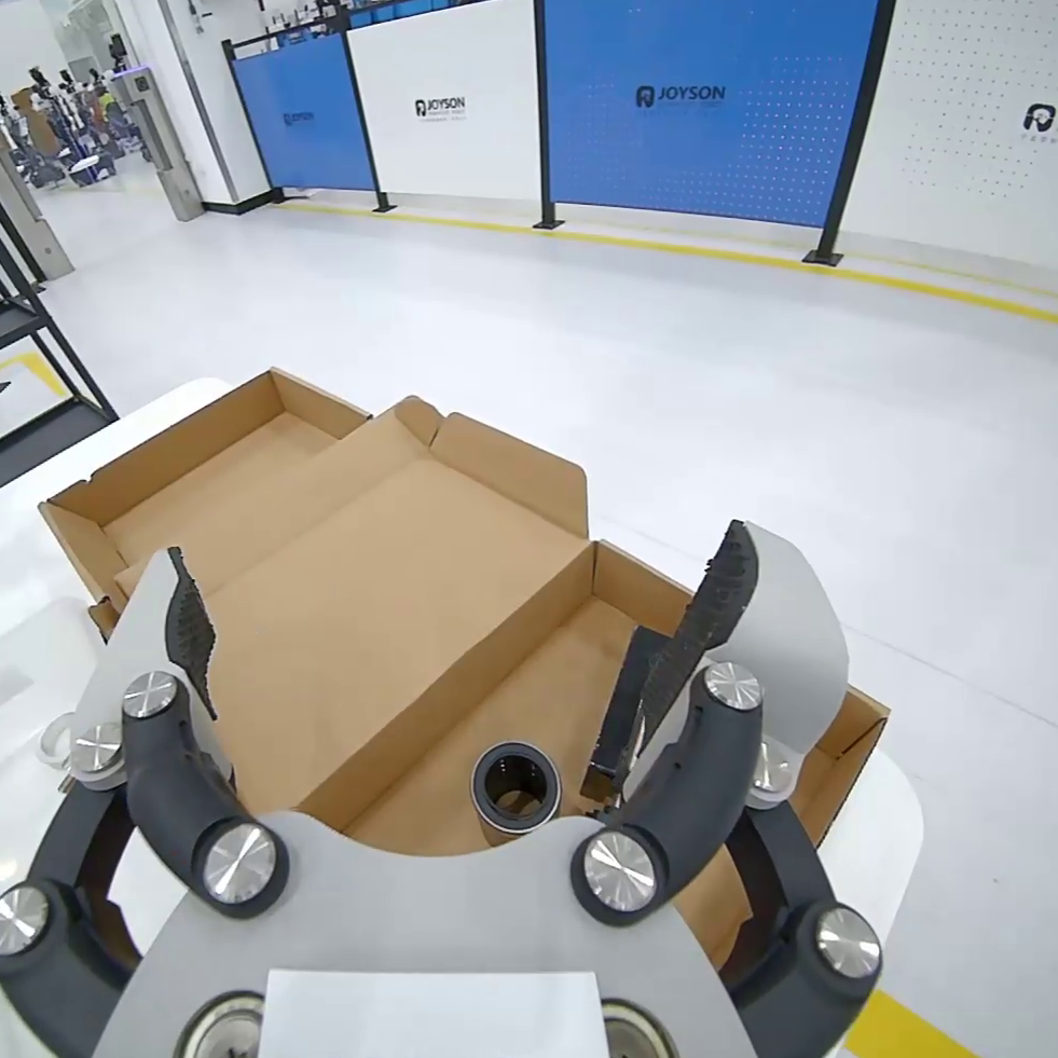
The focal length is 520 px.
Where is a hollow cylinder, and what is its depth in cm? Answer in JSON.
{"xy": [512, 785], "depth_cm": 32.3}
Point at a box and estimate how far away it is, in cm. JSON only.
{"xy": [351, 596], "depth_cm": 41.0}
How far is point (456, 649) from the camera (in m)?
0.358
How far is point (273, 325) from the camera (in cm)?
256.3
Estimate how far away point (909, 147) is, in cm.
159.6
